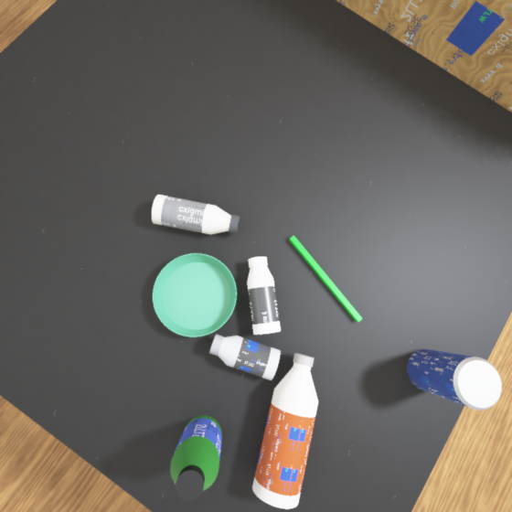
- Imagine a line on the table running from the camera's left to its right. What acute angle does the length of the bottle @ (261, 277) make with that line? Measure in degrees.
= 83
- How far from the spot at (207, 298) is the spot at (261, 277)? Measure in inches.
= 4
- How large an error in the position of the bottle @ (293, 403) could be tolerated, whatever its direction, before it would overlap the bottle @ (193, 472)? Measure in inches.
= 2
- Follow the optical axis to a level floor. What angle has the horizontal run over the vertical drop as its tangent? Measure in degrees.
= 12
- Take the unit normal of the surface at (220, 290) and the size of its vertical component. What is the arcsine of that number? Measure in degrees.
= 90
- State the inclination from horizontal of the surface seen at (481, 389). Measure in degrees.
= 0
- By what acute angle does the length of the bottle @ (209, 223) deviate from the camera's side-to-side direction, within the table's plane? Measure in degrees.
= 10
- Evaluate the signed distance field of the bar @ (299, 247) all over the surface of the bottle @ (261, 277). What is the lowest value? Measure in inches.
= 2
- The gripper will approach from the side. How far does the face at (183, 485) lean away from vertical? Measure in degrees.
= 90
